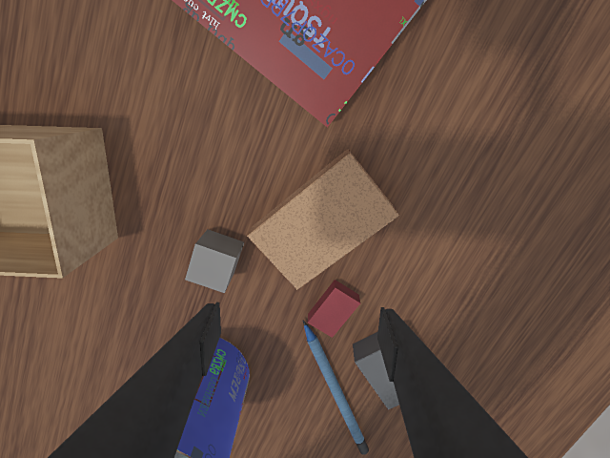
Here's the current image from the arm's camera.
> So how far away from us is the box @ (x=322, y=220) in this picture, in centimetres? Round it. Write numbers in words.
Twenty-five centimetres
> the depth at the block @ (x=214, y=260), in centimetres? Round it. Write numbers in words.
Twenty-six centimetres
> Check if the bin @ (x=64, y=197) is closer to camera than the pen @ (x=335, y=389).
Yep
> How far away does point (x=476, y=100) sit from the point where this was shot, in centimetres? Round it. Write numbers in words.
Twenty-four centimetres
